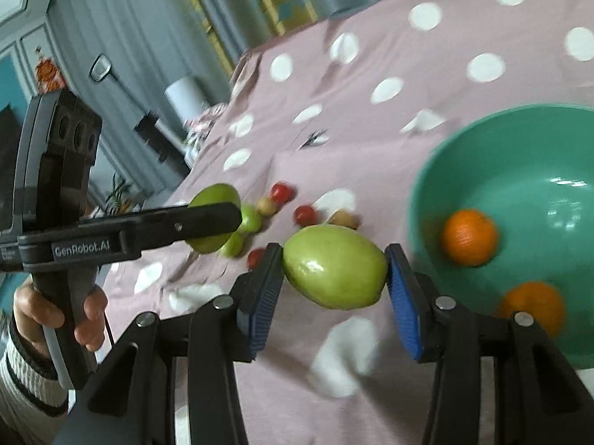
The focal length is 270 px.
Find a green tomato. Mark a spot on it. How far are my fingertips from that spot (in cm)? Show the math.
Where the fingertips would meet: at (339, 257), depth ≈ 12.9 cm
Green tomato: at (331, 263), depth ≈ 10.0 cm
Forward = object depth - fingertip depth = 10.0 - 12.9 = -2.9 cm
Right of the fingertips ≈ -0.3 cm
Down from the fingertips ≈ -0.5 cm
Distance = √(forward² + right² + down²) = √((-2.9)² + (-0.3)² + (-0.5)²) = 3.0 cm
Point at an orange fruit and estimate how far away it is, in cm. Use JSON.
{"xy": [469, 237], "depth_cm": 17.0}
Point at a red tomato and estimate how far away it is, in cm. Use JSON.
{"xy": [304, 215], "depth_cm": 30.0}
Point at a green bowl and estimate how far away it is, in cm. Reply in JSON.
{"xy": [552, 183], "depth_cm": 18.9}
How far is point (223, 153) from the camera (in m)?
0.642
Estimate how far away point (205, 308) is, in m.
0.071
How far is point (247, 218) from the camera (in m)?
0.334
